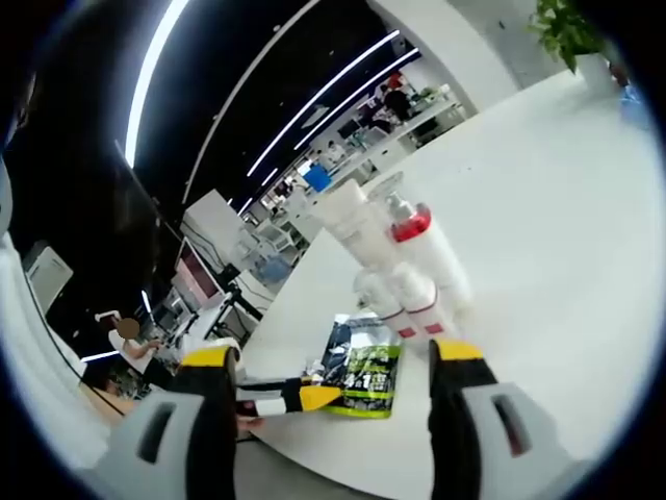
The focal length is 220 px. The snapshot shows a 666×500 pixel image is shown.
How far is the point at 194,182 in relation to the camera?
3.635 m

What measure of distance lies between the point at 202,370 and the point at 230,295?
0.661m

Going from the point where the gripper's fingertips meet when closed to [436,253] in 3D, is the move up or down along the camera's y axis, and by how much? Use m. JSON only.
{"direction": "up", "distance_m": 0.051}

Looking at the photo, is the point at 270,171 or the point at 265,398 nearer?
the point at 265,398

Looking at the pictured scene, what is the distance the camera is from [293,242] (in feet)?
11.627

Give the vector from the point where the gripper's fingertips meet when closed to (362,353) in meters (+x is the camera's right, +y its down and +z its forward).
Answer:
(0.031, 0.087, 0.142)

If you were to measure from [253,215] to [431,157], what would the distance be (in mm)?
5293

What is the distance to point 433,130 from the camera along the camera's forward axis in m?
2.497

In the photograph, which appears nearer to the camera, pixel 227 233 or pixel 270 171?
pixel 227 233

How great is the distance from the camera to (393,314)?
0.176m

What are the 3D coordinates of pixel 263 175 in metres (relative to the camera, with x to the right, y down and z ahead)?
(-1.724, -1.866, 5.190)

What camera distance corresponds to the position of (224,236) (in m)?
4.290

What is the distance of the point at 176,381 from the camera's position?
2.43 inches

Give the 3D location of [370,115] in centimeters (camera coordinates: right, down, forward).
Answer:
(86.5, -290.2, 406.6)

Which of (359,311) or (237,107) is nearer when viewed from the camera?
(359,311)

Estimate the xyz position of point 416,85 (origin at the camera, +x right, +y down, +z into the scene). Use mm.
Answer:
(1969, -3743, 3710)

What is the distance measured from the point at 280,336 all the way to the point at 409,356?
14.03 inches

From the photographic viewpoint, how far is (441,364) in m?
0.078

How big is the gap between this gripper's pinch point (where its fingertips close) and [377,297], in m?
0.056

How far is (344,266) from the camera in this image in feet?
1.788

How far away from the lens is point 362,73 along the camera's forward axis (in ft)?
12.888

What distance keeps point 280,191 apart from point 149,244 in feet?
16.132

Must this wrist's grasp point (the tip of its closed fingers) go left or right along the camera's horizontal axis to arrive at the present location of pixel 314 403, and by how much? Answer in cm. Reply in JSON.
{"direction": "left", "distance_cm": 2.9}

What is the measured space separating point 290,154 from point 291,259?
9.496 feet

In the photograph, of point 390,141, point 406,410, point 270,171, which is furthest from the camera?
point 270,171

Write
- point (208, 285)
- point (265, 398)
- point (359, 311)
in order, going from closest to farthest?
point (265, 398) → point (359, 311) → point (208, 285)

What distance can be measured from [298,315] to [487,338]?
1.417 ft
